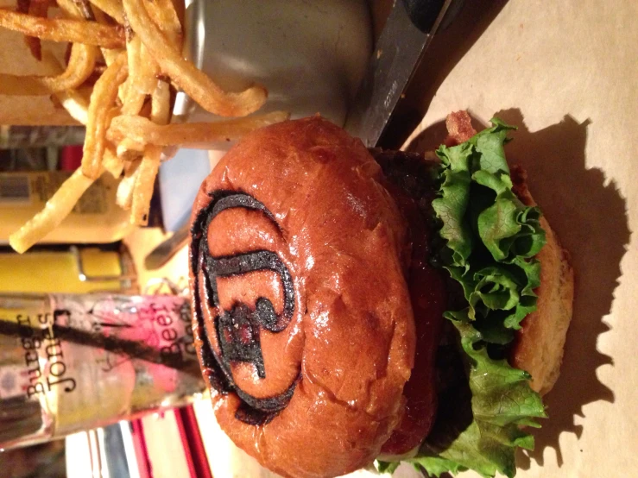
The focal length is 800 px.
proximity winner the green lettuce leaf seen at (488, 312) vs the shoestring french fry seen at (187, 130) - The green lettuce leaf.
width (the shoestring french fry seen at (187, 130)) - 0.8 centimetres.
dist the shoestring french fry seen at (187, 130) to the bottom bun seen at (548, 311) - 14.3 centimetres.
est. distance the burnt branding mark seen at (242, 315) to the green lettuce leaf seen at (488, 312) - 8.2 centimetres.
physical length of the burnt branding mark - 8.0 centimetres.
